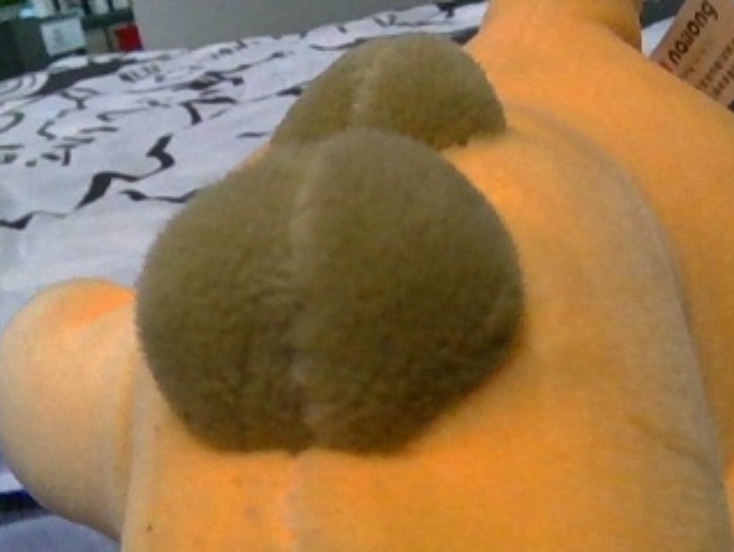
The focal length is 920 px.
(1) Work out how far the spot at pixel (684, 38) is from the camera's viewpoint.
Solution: ~7.7 inches
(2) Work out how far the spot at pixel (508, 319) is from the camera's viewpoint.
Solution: ~2.6 inches
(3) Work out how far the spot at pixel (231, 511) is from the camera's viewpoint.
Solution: ~2.4 inches
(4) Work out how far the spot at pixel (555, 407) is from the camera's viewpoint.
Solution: ~2.6 inches
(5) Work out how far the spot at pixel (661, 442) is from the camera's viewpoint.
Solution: ~2.7 inches
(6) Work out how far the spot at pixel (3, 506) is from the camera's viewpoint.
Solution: ~11.4 inches
